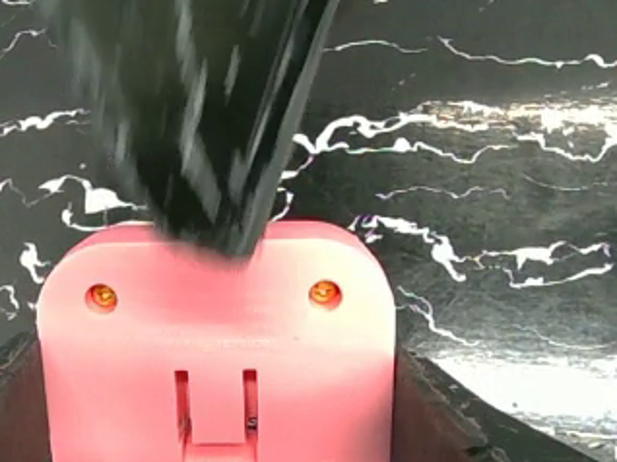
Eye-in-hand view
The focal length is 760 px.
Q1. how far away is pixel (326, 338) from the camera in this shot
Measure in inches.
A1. 5.3 inches

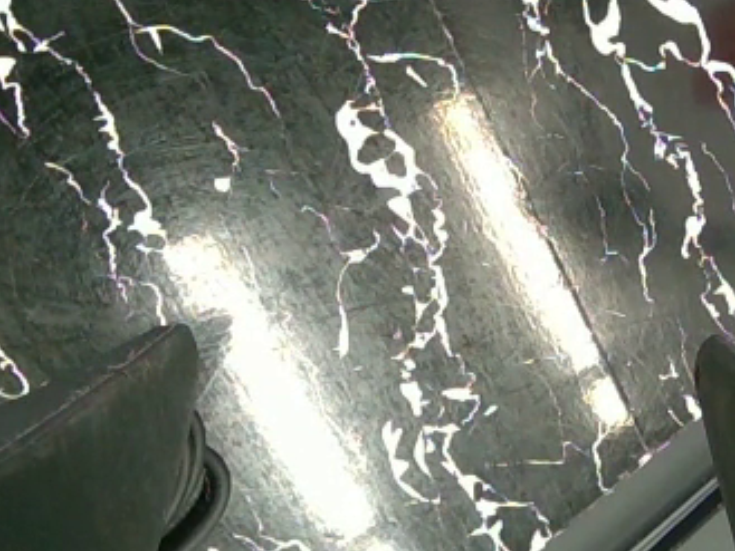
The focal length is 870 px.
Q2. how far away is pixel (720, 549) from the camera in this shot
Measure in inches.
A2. 15.7 inches

